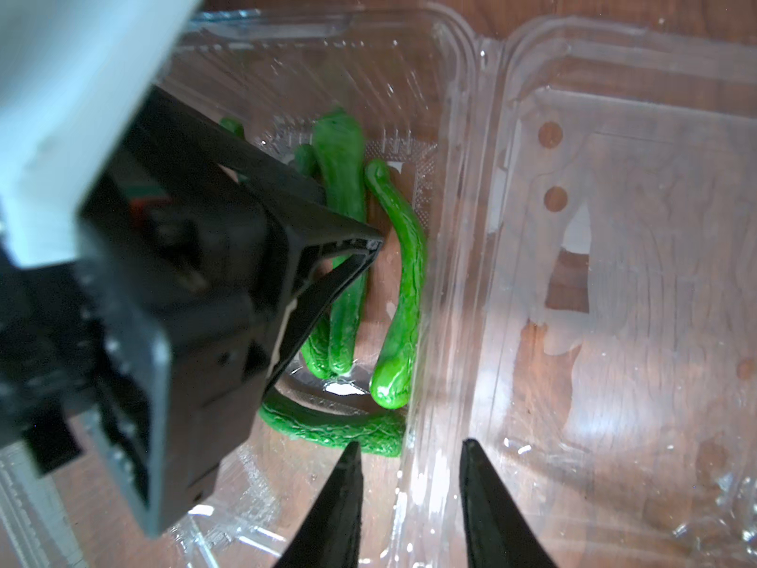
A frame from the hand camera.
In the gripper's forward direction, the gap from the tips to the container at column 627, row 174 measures 6 cm.
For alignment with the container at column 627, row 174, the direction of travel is right.
